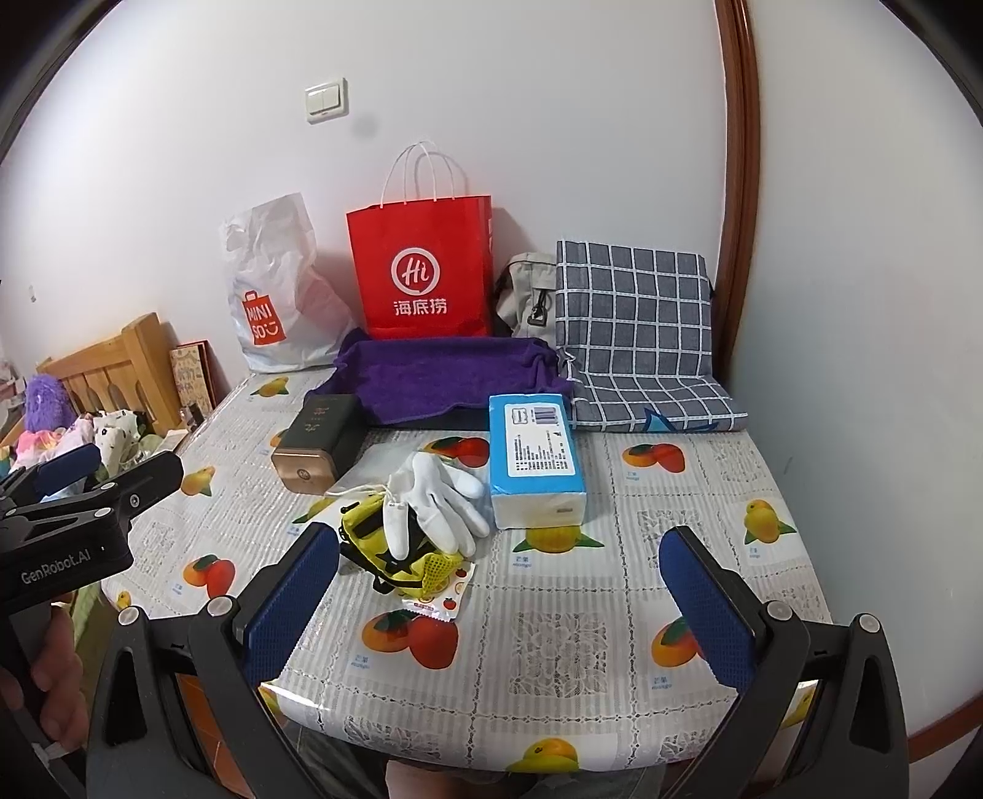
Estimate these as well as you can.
When the blue tissue pack at (x=534, y=470) and the purple towel at (x=400, y=378) are compared by camera distance, the farther is the purple towel.
A gripper closing on the blue tissue pack at (x=534, y=470) needs an opening of about 85 mm.
The grey bag at (x=527, y=289) is at a depth of 616 mm.
The picture puts the white plastic bag at (x=292, y=320) at a depth of 555 mm.
